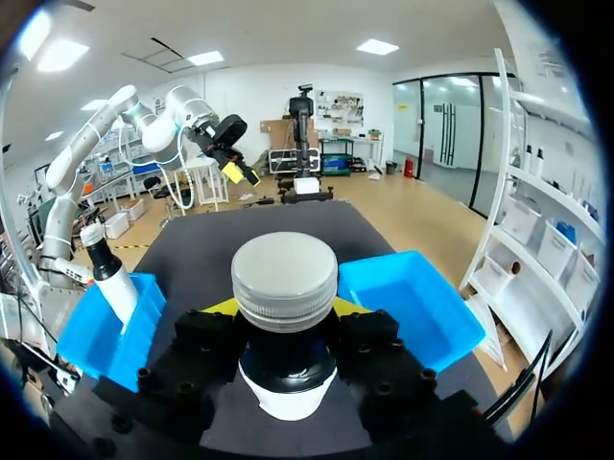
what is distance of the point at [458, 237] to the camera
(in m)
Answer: 1.810
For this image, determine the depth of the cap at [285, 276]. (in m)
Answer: 0.079
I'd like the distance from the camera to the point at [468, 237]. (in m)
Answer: 1.777
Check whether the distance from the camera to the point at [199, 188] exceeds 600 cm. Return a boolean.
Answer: false
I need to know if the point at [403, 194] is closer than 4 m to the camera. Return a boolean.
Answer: true
